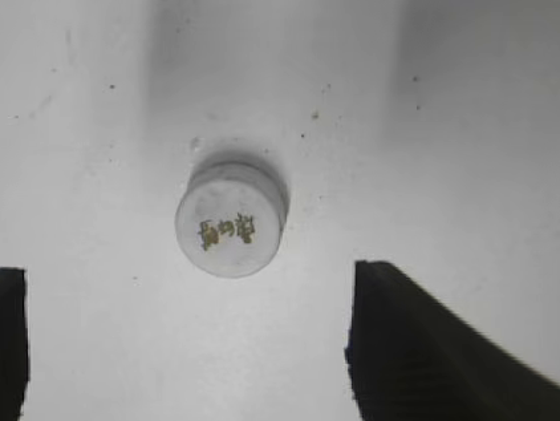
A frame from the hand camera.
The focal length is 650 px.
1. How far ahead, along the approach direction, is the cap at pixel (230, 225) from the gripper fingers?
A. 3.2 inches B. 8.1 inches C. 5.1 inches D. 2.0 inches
D
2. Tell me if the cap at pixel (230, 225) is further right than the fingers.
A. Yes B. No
A
